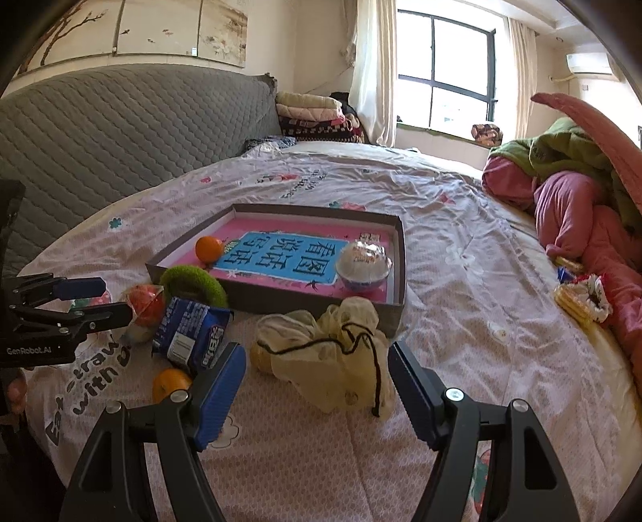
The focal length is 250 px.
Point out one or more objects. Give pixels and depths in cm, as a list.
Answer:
- shallow grey cardboard tray [395, 309]: 19.6 cm
- cream drawstring cloth bag [333, 353]: 13.1 cm

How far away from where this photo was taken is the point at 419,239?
0.38 m

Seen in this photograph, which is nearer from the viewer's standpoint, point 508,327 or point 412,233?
point 508,327

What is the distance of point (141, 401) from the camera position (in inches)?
5.80

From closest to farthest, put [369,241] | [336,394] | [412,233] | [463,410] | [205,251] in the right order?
[463,410]
[336,394]
[205,251]
[369,241]
[412,233]

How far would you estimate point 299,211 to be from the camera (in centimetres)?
41.1

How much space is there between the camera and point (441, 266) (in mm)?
307

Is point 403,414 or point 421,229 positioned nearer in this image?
point 403,414

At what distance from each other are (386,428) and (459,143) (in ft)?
10.01

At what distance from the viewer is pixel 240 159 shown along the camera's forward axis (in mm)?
832

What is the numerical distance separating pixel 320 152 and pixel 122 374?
122.1cm

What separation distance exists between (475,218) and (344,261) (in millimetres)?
429

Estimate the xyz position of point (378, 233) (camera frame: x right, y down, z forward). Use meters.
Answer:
(0.093, -0.074, 0.374)

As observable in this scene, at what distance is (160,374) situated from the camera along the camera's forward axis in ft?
0.50

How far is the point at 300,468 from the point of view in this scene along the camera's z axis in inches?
4.69

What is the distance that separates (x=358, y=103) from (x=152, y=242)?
101.09 inches

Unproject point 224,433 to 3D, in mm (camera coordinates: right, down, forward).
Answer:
(-65, 105, 137)

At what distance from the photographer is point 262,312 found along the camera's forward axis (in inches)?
9.23
